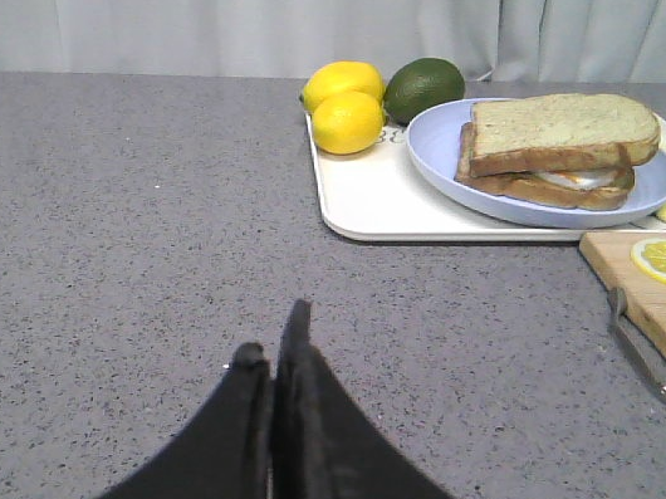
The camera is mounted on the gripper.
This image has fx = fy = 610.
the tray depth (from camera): 53.1 centimeters.
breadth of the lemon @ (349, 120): 6.7 centimeters.
